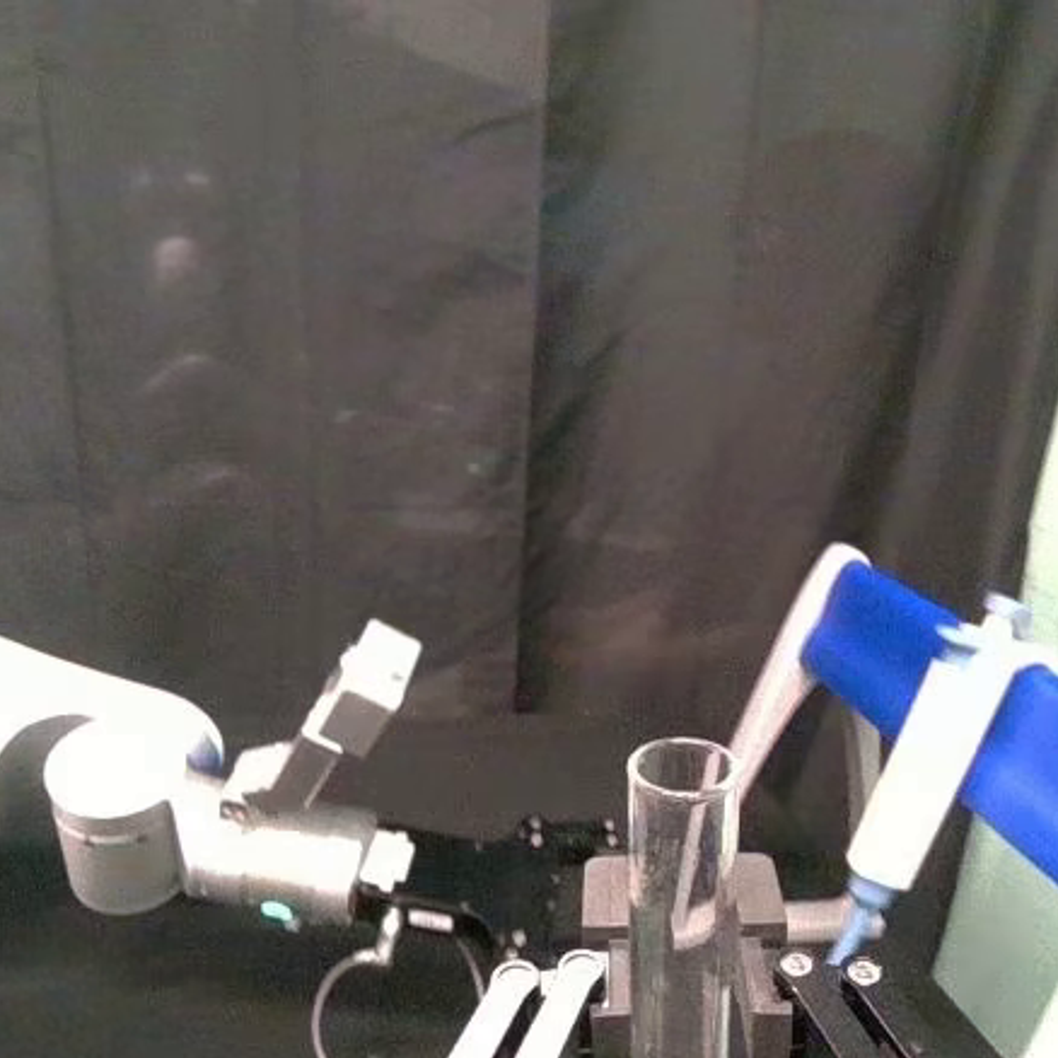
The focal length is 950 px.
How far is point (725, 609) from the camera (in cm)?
95.9
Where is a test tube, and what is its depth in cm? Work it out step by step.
Position in the image: (682, 774)
Edge pixels: (631, 908), (735, 908)
Apparent size = 735 − 631 = 104 px
Physical size ≈ 1.8 cm
Distance from the camera = focal length × physical size / apparent size = 950 × 1.8 / 104 = 16.4 cm
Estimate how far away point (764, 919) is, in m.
0.168
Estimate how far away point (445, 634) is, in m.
0.885
